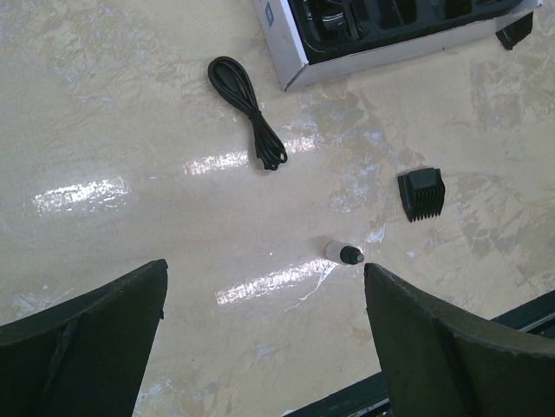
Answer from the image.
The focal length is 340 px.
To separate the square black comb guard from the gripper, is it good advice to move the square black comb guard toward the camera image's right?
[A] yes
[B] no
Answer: A
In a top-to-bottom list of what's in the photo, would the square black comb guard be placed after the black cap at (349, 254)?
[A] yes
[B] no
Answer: B
